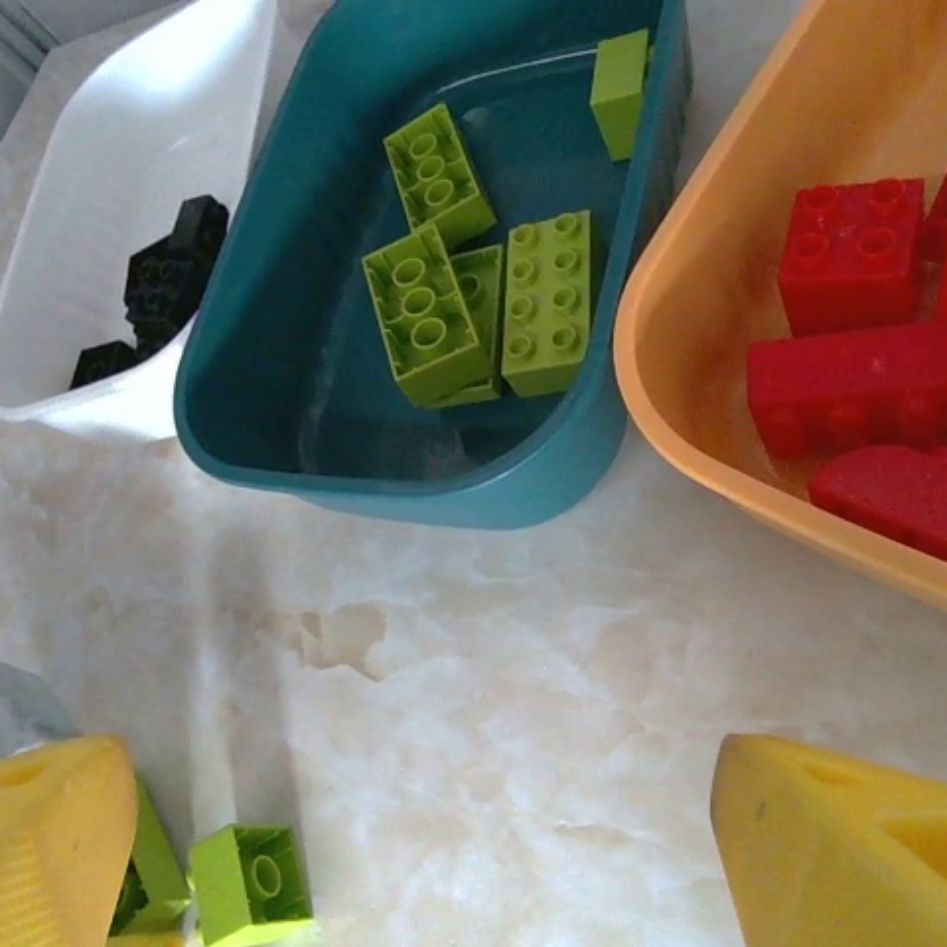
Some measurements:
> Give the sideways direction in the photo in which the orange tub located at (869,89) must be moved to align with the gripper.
left
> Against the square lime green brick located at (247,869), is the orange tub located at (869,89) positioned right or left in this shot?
right
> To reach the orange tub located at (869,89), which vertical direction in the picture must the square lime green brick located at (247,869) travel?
up
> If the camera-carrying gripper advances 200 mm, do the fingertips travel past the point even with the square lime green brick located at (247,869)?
yes
